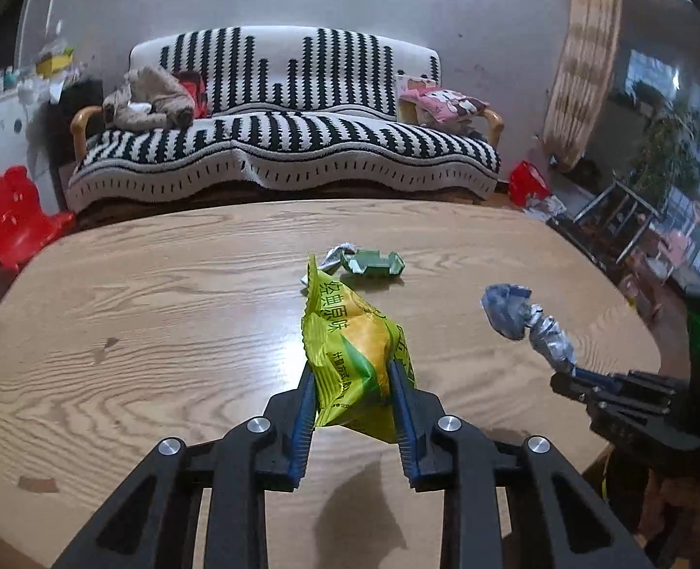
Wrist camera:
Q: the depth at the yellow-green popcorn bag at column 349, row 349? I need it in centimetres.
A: I'd estimate 12.4cm.
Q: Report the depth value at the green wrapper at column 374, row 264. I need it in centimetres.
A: The camera is 35.7cm from the green wrapper at column 374, row 264.
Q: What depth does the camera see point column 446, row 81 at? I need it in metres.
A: Somewhere near 1.421m.
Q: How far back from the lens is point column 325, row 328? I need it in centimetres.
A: Point column 325, row 328 sits about 13.7cm away.
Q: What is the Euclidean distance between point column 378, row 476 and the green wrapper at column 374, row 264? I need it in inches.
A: 9.3in or so.
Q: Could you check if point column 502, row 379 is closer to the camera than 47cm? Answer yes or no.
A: yes
